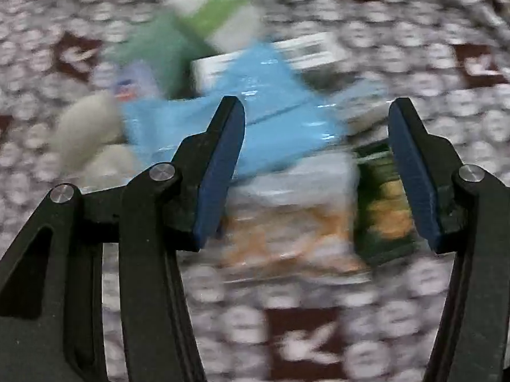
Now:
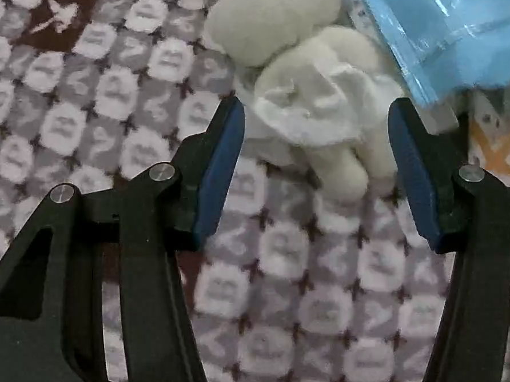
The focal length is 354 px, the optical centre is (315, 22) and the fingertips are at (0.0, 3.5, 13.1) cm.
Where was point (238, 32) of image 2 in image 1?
[65, 149]
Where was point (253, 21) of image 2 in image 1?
[71, 143]
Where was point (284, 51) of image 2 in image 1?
[89, 161]
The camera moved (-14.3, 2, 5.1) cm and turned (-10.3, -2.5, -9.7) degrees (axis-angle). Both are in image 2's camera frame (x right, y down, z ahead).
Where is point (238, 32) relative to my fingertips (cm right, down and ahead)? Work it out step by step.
Same point in image 1: (65, 149)
Lens distortion: too large to triangulate
Depth ≈ 15.8 cm
Right of the camera = (x − centre x) × depth ÷ focal length = (238 − 315) × 15.8 ÷ 354 = -3.4 cm
Down from the camera = (y − centre y) × depth ÷ focal length = (32 − 22) × 15.8 ÷ 354 = 0.4 cm
Offset = (right, down, depth) − fingertips = (-3.4, 0.4, 15.8) − (0.0, 3.5, 13.1) = (-3.4, -3.1, 2.7) cm
If I closed now, would that point be between the fingertips? no
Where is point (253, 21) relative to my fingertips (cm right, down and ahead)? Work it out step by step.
Same point in image 1: (71, 143)
Lens distortion: too large to triangulate
Depth ≈ 15.6 cm
Right of the camera = (x − centre x) × depth ÷ focal length = (253 − 315) × 15.6 ÷ 354 = -2.7 cm
Down from the camera = (y − centre y) × depth ÷ focal length = (21 − 22) × 15.6 ÷ 354 = 0.0 cm
Offset = (right, down, depth) − fingertips = (-2.7, 0.0, 15.6) − (0.0, 3.5, 13.1) = (-2.7, -3.5, 2.5) cm
If I closed now, would that point be between the fingertips? no
